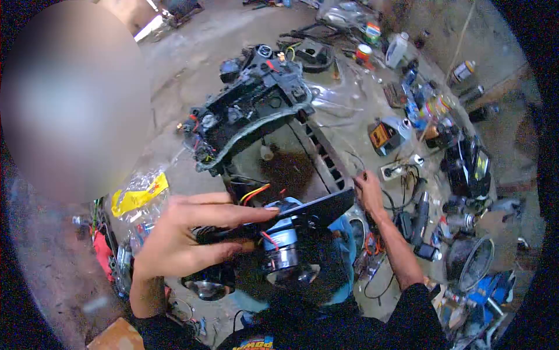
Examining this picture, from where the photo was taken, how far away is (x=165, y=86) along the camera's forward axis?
816 mm

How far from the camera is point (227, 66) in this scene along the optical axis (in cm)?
73.8

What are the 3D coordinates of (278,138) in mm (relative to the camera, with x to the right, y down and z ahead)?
(-2, -85, 397)

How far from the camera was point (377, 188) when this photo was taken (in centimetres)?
54.1

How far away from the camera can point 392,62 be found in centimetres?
67.1

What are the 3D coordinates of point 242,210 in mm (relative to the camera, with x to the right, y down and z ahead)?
(-34, 31, 160)

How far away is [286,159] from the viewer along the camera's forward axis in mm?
384

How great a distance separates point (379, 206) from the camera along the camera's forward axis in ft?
1.65

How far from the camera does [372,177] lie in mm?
556

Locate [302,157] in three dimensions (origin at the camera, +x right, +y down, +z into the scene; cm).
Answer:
(5.0, -4.1, 38.3)

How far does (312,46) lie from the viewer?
0.64m

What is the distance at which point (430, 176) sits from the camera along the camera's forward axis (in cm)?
61.2
